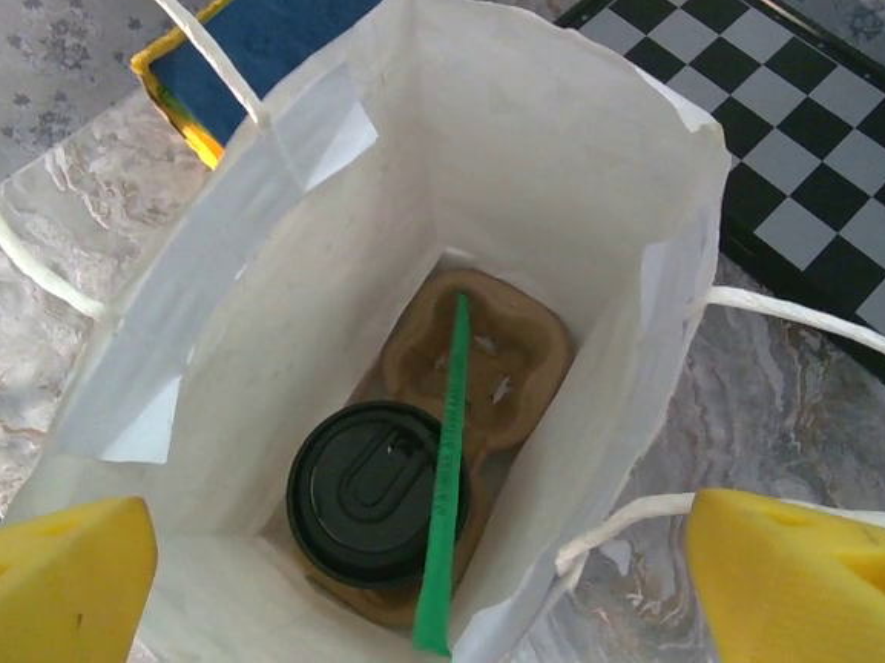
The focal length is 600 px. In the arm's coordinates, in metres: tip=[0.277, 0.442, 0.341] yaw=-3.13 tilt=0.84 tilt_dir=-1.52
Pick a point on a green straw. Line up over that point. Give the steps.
Green straw: pixel (447, 464)
Spot straight below the gripper: (442, 540)
Offset right in the image ≈ 0.004 m
Offset up in the image ≈ 0.032 m
Image right, in the arm's axes = (cos(yaw), sin(yaw)) = (cos(-3.13), sin(-3.13)) = (-1.000, -0.012)
Image up, in the arm's axes = (-sin(yaw), cos(yaw)) = (0.012, -1.000)
Move = offset right * image right + offset up * image up = 0.004 * (-1.000, -0.012) + 0.032 * (0.012, -1.000) = (-0.004, -0.032) m
Target = tip + move = (0.277, 0.442) + (-0.004, -0.032) = (0.273, 0.410) m
Distance to move = sqrt((-0.004)^2 + (-0.032)^2) = 0.032 m
Lined up to begin with (within 0.02 m)? 0.032 >= 0.02, so no
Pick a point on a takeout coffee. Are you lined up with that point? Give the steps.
Takeout coffee: pixel (368, 491)
Spot straight below the gripper: (442, 540)
Offset right in the image ≈ -0.032 m
Offset up in the image ≈ 0.020 m
Image right, in the arm's axes = (cos(yaw), sin(yaw)) = (cos(-3.13), sin(-3.13)) = (-1.000, -0.012)
Image up, in the arm's axes = (-sin(yaw), cos(yaw)) = (0.012, -1.000)
Move = offset right * image right + offset up * image up = -0.032 * (-1.000, -0.012) + 0.020 * (0.012, -1.000) = (0.032, -0.020) m
Target = tip + move = (0.277, 0.442) + (0.032, -0.020) = (0.309, 0.422) m
Distance to move = sqrt(0.032^2 + (-0.020)^2) = 0.038 m
Lined up (within 0.02 m)? 0.038 >= 0.02, so no
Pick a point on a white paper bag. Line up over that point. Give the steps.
White paper bag: pixel (536, 125)
Spot straight below the gripper: (442, 540)
Offset right in the image ≈ 0.044 m
Offset up in the image ≈ 0.148 m
Image right, in the arm's axes = (cos(yaw), sin(yaw)) = (cos(-3.13), sin(-3.13)) = (-1.000, -0.012)
Image up, in the arm's axes = (-sin(yaw), cos(yaw)) = (0.012, -1.000)
Move = offset right * image right + offset up * image up = 0.044 * (-1.000, -0.012) + 0.148 * (0.012, -1.000) = (-0.042, -0.149) m
Target = tip + move = (0.277, 0.442) + (-0.042, -0.149) = (0.235, 0.293) m
Distance to move = sqrt((-0.042)^2 + (-0.149)^2) = 0.155 m
Lined up to begin with (within 0.02 m)? 0.155 >= 0.02, so no
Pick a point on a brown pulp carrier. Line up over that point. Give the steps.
Brown pulp carrier: pixel (499, 343)
Spot straight below the gripper: (442, 540)
Offset right in the image ≈ 0.043 m
Offset up in the image ≈ 0.125 m
Image right, in the arm's axes = (cos(yaw), sin(yaw)) = (cos(-3.13), sin(-3.13)) = (-1.000, -0.012)
Image up, in the arm's axes = (-sin(yaw), cos(yaw)) = (0.012, -1.000)
Move = offset right * image right + offset up * image up = 0.043 * (-1.000, -0.012) + 0.125 * (0.012, -1.000) = (-0.041, -0.126) m
Target = tip + move = (0.277, 0.442) + (-0.041, -0.126) = (0.236, 0.316) m
Distance to move = sqrt((-0.041)^2 + (-0.126)^2) = 0.133 m
Lined up to begin with (within 0.02 m)? 0.133 >= 0.02, so no
